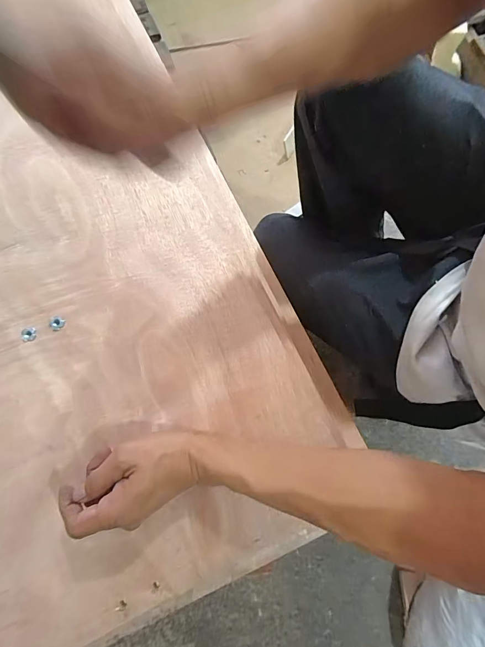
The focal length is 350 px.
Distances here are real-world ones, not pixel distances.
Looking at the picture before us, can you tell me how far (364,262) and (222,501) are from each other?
35.2 cm

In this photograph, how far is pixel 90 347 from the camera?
0.401 metres

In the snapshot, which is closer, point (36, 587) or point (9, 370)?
point (36, 587)

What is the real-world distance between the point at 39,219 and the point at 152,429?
1.003ft

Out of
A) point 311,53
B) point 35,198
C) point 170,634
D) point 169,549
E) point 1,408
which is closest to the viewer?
point 311,53

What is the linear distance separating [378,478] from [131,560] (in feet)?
0.855

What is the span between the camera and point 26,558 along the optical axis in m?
0.356

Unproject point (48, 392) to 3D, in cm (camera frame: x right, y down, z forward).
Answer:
(-21.9, 7.8, 39.2)

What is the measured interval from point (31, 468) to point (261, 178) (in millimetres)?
748

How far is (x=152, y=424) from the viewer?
375 millimetres

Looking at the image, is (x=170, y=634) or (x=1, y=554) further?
(x=170, y=634)

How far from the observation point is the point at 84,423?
0.380m

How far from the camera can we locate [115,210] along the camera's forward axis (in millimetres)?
446

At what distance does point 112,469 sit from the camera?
305 mm

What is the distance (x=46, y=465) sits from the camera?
0.371 metres

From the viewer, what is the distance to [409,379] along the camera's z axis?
41.5cm

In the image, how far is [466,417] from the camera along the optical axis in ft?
1.299

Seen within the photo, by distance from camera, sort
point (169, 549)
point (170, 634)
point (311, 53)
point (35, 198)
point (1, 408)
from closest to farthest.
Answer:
1. point (311, 53)
2. point (169, 549)
3. point (1, 408)
4. point (35, 198)
5. point (170, 634)

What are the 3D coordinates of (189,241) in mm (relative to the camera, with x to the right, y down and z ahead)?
(-65, -101, 430)

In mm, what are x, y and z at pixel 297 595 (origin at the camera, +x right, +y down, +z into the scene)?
(98, 485, 622)

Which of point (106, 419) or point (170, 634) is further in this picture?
point (170, 634)

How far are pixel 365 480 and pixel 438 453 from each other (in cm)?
49.5

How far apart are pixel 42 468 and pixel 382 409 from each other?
47.1cm
